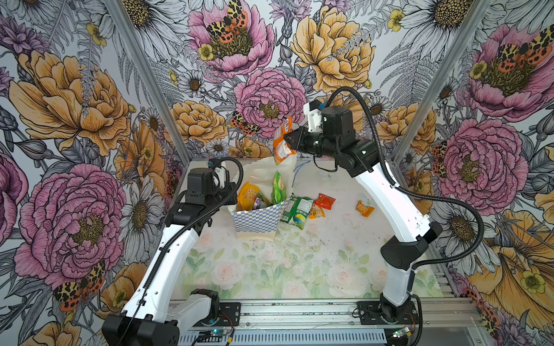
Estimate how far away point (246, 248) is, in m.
0.907
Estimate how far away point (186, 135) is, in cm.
113.6
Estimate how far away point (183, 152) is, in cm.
119.1
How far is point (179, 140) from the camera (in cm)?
112.2
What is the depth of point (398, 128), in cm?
112.6
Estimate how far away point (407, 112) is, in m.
1.063
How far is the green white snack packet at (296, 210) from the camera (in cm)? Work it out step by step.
Opposite edges: (290, 223), (302, 196)
True size ≈ 13.4 cm
Size in the image = √((302 - 290)² + (223 - 196)²) = 30 px
Focal length ≈ 220 px
Depth = focal length · true size / size in the image = 220 · 13.4 / 30 = 98.3 cm
